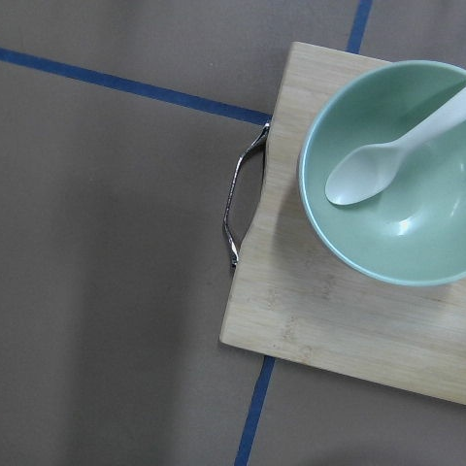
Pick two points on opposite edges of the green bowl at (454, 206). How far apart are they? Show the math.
Real size ~ 13.6 cm
Edge pixels: (414, 61), (414, 284)
Size in the image = 284 - 61 = 223 px
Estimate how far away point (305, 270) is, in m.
0.35
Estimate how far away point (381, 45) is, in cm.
35.1
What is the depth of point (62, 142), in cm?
36.3
